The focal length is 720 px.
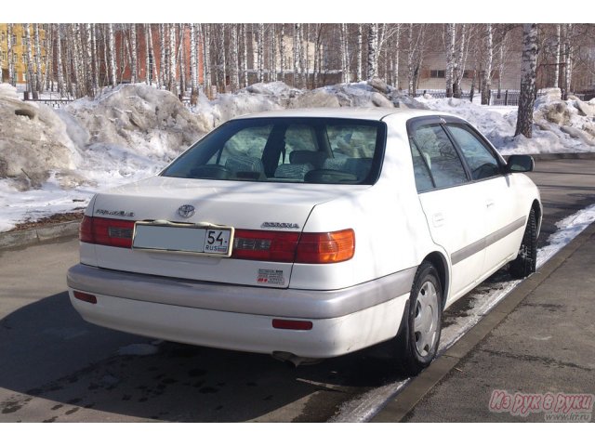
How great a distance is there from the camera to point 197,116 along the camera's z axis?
60.5 ft

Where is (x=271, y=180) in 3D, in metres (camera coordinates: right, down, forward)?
(-0.15, -0.24, 4.10)

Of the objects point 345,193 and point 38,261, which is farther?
point 38,261

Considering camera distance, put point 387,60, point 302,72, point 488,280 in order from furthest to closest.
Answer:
point 387,60 > point 302,72 > point 488,280

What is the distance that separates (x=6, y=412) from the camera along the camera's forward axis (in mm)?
3680

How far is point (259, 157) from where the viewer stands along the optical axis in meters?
4.43

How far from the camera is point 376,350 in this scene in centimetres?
410

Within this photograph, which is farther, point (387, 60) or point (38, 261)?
point (387, 60)

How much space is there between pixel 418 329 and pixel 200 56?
5514cm

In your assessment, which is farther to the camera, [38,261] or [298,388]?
[38,261]

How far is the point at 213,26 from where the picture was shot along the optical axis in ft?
161

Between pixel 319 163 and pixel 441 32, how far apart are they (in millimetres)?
55835

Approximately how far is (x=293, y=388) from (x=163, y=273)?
39.3 inches

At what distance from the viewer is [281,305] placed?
3.36 meters

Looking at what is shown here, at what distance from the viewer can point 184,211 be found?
3619 mm

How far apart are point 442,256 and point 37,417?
241 cm

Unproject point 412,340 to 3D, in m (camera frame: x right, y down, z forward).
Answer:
(0.64, 0.65, 3.97)

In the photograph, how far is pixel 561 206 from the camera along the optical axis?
1086 cm

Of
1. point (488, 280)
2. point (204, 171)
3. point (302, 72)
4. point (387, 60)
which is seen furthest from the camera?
point (387, 60)

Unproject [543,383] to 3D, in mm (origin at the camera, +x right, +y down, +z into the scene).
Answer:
(1369, 893, 3984)

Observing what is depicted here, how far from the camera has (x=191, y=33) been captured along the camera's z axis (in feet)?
106

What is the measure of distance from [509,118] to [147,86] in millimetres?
14828

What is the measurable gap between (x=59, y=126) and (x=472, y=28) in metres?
41.2
